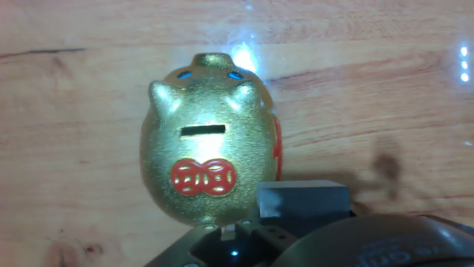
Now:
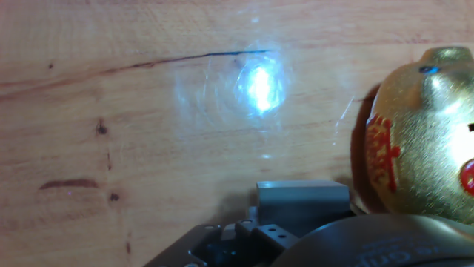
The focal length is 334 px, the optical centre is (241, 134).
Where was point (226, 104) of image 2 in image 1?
[46, 99]
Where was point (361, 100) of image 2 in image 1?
hidden
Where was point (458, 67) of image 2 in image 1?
[199, 74]
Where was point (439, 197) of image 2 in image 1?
[165, 191]
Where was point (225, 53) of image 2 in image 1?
[45, 50]
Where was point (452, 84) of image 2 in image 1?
[174, 91]
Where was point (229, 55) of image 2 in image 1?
[49, 53]
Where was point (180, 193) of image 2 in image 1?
[7, 181]
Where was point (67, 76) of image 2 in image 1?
out of view
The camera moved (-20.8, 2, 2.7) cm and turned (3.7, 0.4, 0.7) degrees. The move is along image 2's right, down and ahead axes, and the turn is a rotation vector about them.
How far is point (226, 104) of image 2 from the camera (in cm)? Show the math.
In image 1: (46, 99)
Lens distortion: small
With the camera's turn undone = (46, 99) rotated by (-3.7, -0.4, -0.7) degrees = (43, 123)
Disparity in x = 43 - 226 = -183 px
Pixels from centre = 43 - 241 = -198 px
Depth = (focal length * move right - pixels from centre * move ahead) / disparity = (334 * (-20.8) - (-198) * 2.7) / (-183) = (-6947.2 - (-534.6)) / (-183) = -6412.6 / (-183) = 35.0 cm
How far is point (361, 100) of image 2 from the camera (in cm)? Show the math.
In image 1: hidden, so can't triangulate
Depth ~ 35.4 cm
